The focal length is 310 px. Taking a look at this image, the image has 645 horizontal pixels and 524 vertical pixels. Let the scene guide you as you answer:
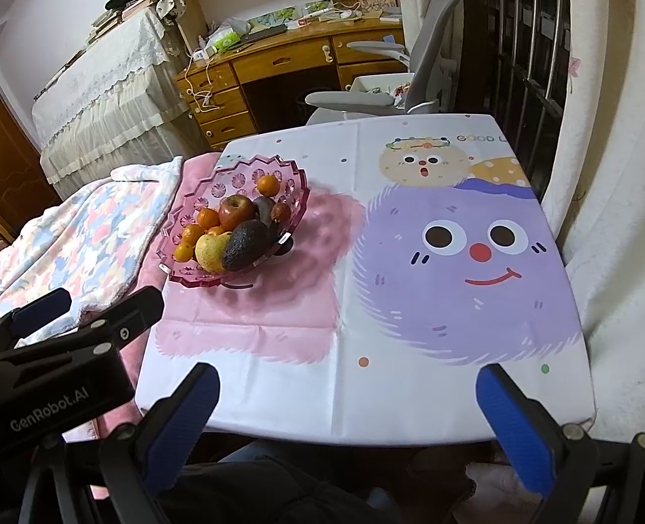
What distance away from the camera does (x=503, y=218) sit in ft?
1.40

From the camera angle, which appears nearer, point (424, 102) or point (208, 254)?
point (208, 254)

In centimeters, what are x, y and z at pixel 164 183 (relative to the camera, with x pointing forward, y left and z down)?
(93.1, 54.3, -27.0)

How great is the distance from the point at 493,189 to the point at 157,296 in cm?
51.9

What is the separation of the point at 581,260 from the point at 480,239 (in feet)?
0.52

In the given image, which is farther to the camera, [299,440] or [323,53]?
[323,53]

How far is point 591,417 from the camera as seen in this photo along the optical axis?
23.2 cm

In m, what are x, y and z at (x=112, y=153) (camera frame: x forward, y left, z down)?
(1.572, 1.376, -0.710)

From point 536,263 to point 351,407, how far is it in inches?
12.96

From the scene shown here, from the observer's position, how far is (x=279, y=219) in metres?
0.47

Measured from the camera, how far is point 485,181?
48.0cm

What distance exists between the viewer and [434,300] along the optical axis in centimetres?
38.4

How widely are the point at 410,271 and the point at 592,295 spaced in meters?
0.26

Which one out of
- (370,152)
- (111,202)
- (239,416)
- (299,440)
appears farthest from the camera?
(111,202)

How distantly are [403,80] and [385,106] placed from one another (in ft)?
1.54

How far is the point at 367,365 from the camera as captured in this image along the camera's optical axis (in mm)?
359

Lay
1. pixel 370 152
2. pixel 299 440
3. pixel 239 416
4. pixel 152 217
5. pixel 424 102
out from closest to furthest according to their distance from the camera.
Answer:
pixel 299 440 → pixel 239 416 → pixel 370 152 → pixel 424 102 → pixel 152 217

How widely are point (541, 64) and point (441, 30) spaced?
0.27 meters

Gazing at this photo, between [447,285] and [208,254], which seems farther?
[208,254]

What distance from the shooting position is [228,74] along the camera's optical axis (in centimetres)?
129.2

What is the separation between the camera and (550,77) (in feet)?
1.52

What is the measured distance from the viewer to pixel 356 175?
55.8 cm

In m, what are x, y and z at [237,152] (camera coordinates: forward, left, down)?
(0.718, 0.215, -0.273)
